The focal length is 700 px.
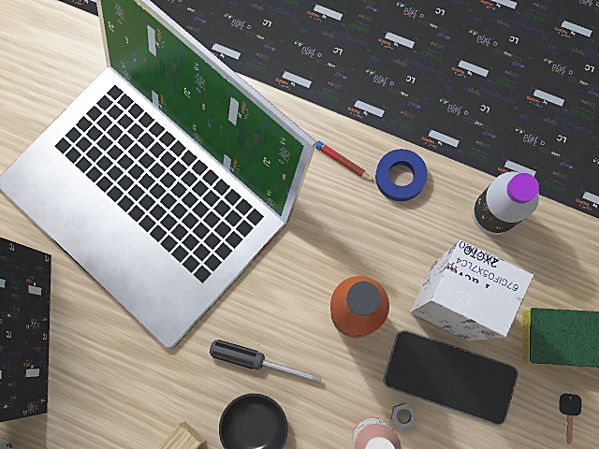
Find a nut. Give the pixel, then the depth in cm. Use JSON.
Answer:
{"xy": [409, 421], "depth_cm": 80.9}

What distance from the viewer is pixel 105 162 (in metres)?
0.884

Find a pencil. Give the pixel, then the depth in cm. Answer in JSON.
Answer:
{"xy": [343, 161], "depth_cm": 87.3}

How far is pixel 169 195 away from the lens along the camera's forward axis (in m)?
0.872

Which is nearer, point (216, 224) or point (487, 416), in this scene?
point (487, 416)

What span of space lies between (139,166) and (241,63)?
1000mm

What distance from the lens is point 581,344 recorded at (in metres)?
0.792

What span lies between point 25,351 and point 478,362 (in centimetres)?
52.2

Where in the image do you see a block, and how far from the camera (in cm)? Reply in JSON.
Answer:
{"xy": [183, 438], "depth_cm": 79.8}

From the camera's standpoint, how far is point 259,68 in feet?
5.951

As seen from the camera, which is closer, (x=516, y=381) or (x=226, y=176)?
(x=516, y=381)

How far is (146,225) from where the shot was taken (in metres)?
0.867

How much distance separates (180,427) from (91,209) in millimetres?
290

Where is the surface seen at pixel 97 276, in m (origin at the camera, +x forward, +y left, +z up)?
(0.859, 0.248, -0.064)

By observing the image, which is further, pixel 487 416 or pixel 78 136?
pixel 78 136

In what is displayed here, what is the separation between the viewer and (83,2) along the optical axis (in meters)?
1.872

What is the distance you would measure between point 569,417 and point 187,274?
0.481 meters

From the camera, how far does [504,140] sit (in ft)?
5.735

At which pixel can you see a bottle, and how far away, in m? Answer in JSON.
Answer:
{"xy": [359, 305], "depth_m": 0.620}

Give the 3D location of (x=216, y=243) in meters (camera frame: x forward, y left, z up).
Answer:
(0.859, 0.102, -0.024)

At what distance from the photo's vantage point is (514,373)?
0.818 meters
